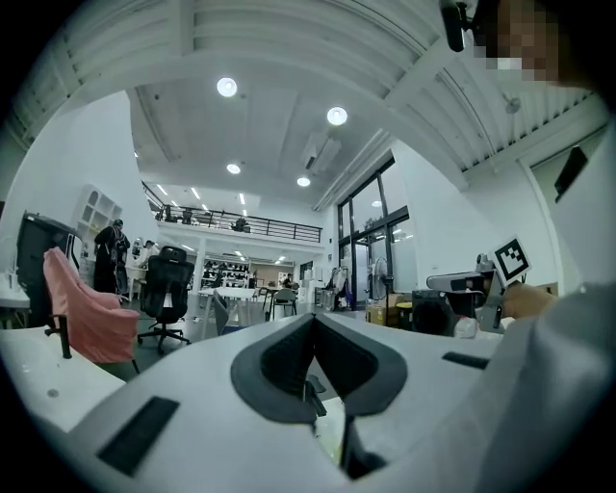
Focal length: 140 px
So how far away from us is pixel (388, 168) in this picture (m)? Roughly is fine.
About 3.8 m.
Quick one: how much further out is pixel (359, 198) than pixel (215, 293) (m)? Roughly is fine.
4.0 m farther.
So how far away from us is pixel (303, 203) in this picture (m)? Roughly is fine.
Pixel (303, 203) sits about 7.1 m away.
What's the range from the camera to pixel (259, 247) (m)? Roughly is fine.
Around 6.1 m.
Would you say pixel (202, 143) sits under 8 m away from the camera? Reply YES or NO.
YES
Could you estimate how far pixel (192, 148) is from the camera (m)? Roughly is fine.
Around 4.1 m.
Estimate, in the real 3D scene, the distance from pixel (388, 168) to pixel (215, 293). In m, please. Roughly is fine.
approx 4.9 m
